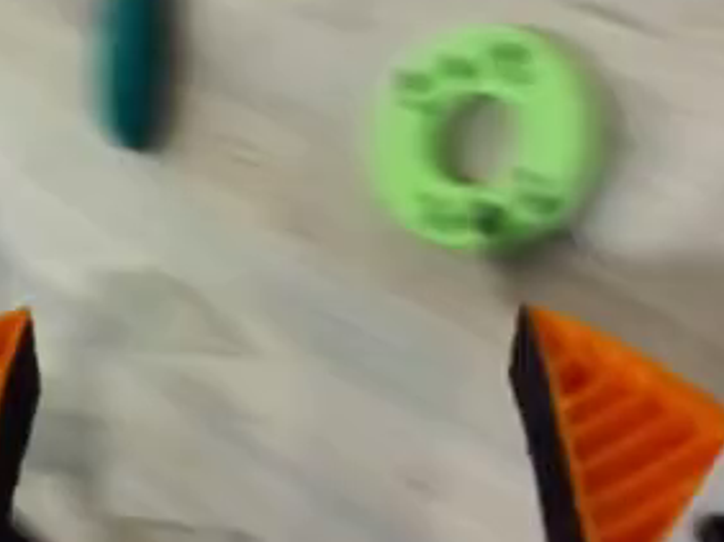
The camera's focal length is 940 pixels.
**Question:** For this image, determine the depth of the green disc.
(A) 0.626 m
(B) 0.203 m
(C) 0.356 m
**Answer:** (C)

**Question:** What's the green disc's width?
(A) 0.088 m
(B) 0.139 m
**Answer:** (A)

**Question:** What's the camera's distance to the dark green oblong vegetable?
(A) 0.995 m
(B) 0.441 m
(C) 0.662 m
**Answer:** (B)

